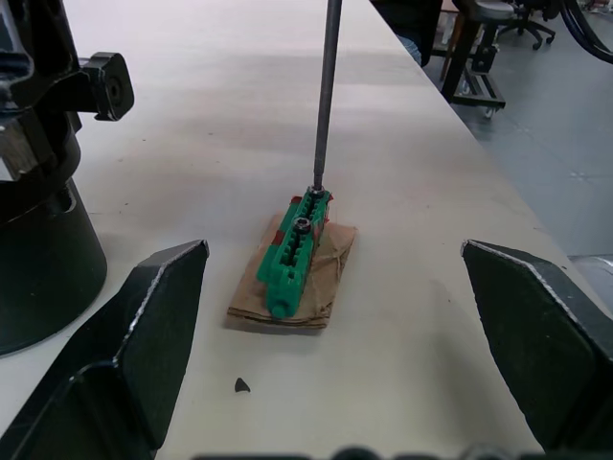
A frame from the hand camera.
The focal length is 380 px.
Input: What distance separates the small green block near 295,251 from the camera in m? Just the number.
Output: 0.112
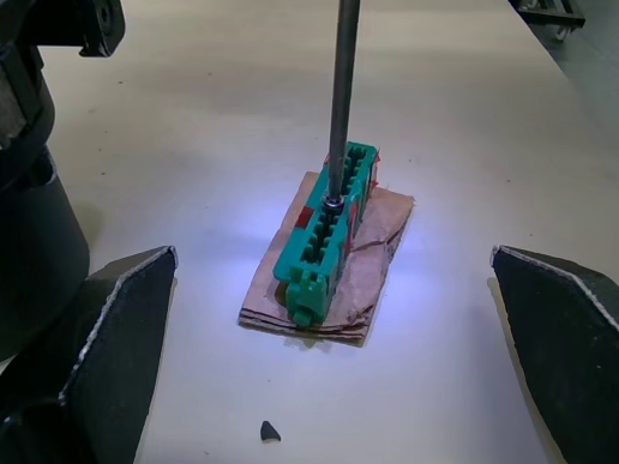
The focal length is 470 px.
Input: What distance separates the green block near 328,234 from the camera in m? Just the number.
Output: 0.106
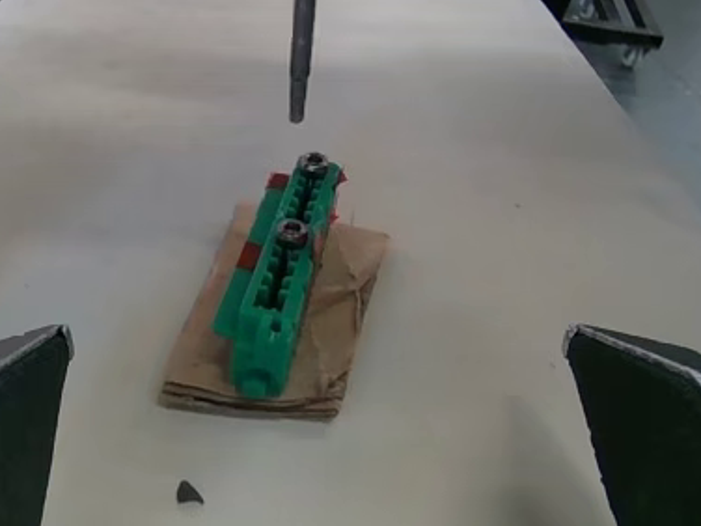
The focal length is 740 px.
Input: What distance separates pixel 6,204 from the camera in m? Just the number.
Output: 0.149
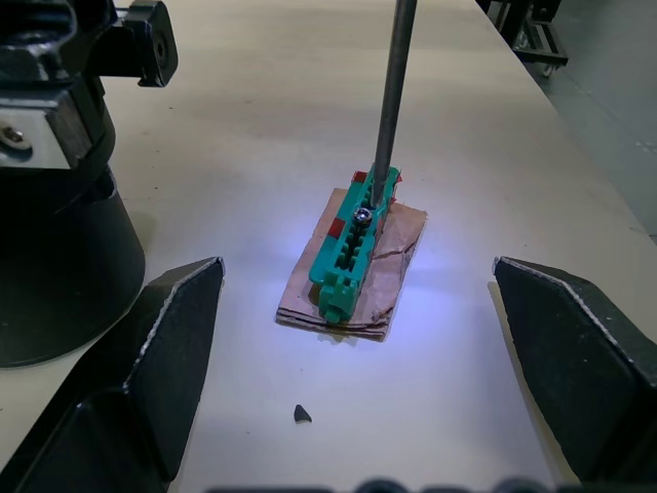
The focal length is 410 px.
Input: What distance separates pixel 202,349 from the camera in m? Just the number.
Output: 0.091
